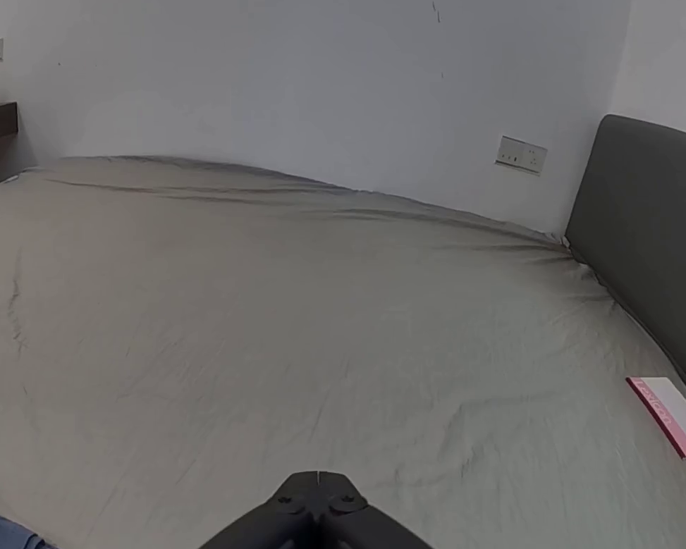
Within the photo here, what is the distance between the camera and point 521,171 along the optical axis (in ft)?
4.325

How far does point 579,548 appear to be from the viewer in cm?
33.0

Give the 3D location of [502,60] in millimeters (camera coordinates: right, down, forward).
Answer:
(531, -717, 1155)

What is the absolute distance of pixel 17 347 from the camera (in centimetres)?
44.3

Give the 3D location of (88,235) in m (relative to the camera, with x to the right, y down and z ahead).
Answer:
(-0.564, -0.098, 0.773)

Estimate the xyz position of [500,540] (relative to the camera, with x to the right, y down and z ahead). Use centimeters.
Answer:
(17.2, 27.6, 34.1)

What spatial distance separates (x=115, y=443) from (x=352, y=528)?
0.404 metres

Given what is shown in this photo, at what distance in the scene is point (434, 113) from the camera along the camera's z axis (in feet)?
4.118

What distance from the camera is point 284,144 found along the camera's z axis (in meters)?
1.331

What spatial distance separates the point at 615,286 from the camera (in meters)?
1.000

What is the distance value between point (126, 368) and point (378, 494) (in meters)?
0.355

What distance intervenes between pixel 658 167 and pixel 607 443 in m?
0.806

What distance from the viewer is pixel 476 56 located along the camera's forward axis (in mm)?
1159

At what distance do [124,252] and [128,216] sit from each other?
209 millimetres

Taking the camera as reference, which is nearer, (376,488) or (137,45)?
(376,488)

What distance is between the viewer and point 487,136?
1.276 m

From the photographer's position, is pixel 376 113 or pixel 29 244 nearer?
pixel 29 244

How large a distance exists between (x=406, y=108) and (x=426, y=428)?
108.5 centimetres

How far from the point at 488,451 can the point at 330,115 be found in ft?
3.745

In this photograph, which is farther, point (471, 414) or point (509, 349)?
point (509, 349)

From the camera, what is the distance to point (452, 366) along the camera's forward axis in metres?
0.594

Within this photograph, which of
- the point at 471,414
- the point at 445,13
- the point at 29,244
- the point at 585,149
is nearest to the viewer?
the point at 471,414

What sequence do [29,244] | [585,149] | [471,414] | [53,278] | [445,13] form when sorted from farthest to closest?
[585,149] → [445,13] → [29,244] → [53,278] → [471,414]
